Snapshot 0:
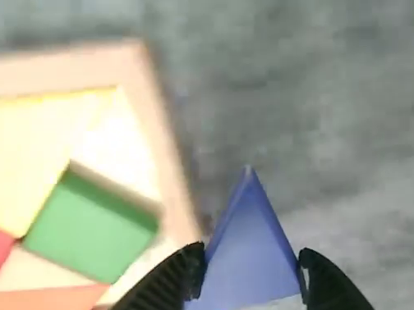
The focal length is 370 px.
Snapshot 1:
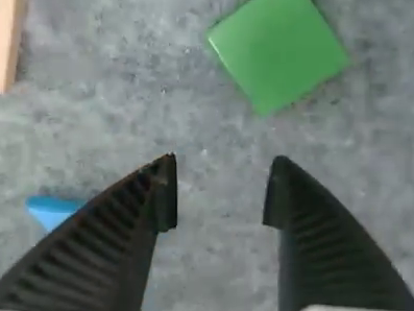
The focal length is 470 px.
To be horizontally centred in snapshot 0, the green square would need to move right.
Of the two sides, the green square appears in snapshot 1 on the right.
